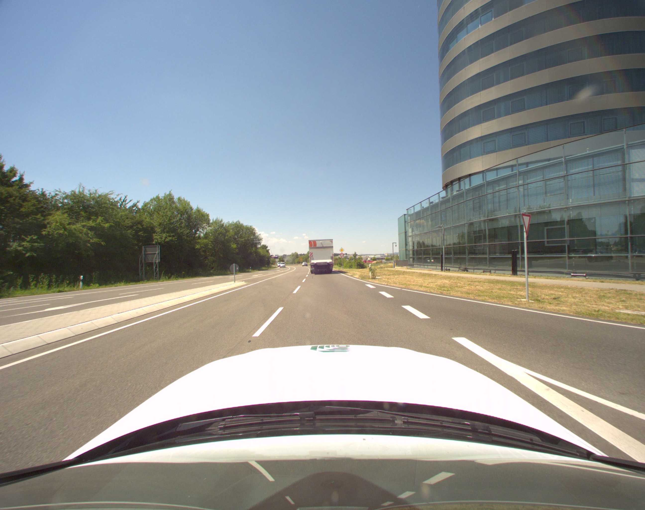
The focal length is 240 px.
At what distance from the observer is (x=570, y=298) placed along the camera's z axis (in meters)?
8.26

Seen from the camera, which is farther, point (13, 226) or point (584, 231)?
point (13, 226)

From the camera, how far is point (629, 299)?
26.0 feet

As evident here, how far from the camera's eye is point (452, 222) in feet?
86.2

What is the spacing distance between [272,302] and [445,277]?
13.3m

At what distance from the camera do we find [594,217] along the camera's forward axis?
1607cm

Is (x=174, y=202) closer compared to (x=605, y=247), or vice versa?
(x=605, y=247)

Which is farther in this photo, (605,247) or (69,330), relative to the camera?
(605,247)

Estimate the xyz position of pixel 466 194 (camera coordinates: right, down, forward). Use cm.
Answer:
(1379, -574, 2386)

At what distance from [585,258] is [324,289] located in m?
18.4

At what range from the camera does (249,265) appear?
64518mm

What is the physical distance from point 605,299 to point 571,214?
12.4m

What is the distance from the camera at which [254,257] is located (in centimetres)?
6563

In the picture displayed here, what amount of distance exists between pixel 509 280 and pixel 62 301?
2260cm

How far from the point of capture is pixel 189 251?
4116cm

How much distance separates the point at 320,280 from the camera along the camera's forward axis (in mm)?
16582

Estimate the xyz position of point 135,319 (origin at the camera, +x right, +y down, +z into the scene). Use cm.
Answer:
(-505, 171, 636)

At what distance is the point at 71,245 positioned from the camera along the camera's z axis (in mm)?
21939

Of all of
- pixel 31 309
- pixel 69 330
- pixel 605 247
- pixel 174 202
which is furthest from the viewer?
pixel 174 202

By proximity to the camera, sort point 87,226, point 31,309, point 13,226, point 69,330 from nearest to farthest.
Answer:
point 69,330 → point 31,309 → point 13,226 → point 87,226

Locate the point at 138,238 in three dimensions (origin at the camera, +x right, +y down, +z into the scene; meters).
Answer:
(-22.99, -1.81, 29.49)

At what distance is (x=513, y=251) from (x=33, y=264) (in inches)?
1533

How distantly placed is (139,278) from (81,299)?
16589 millimetres
